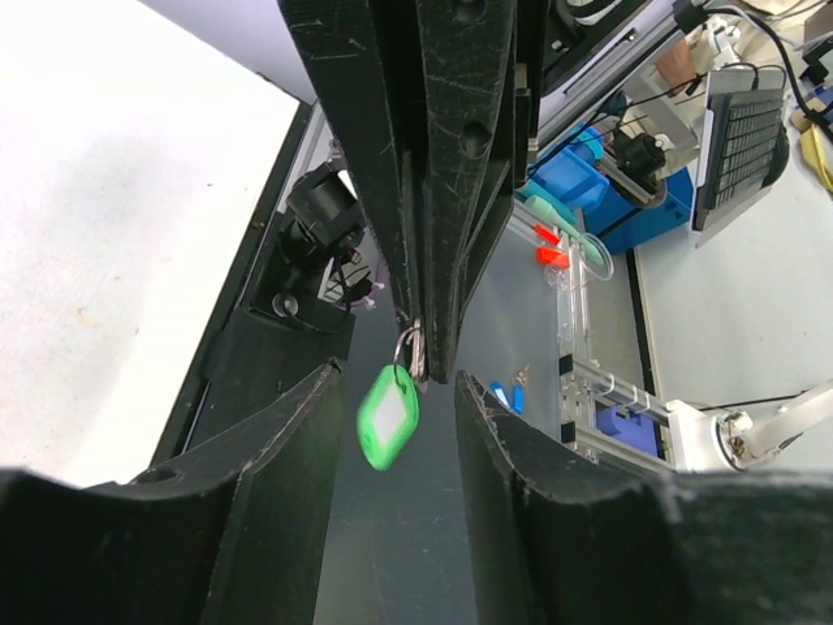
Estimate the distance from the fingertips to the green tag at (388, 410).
approx. 0.015 m
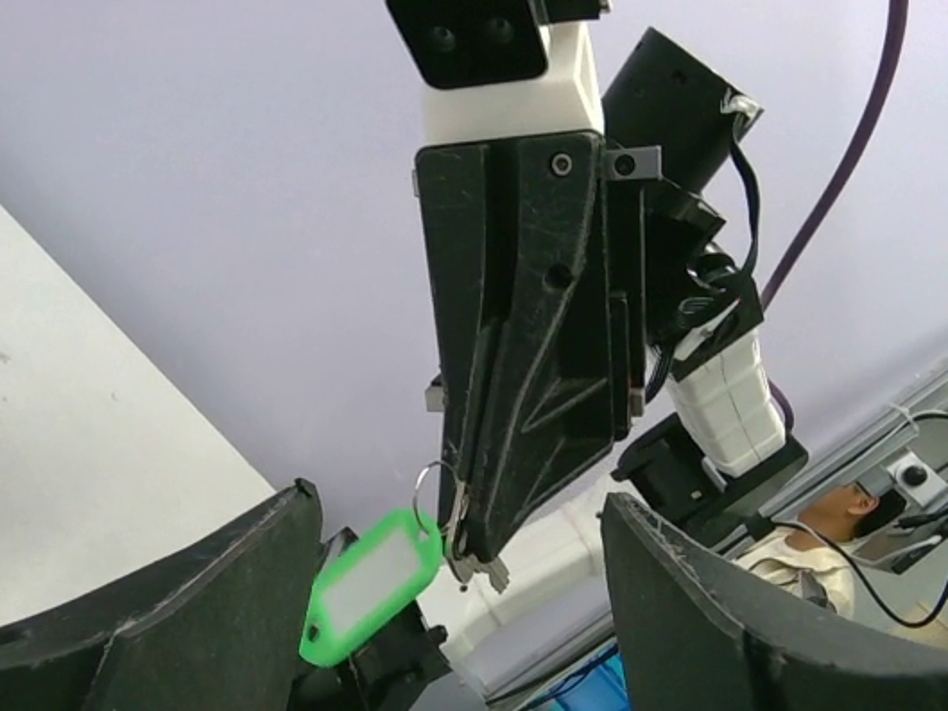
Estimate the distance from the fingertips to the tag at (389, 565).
approx. 0.029 m
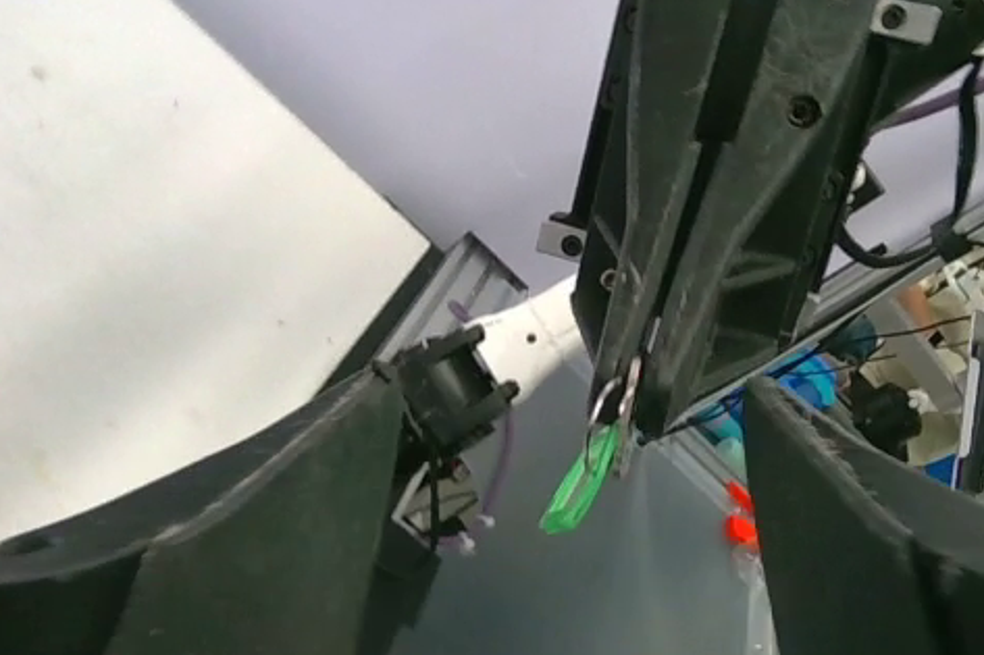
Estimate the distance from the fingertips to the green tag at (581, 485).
approx. 0.018 m
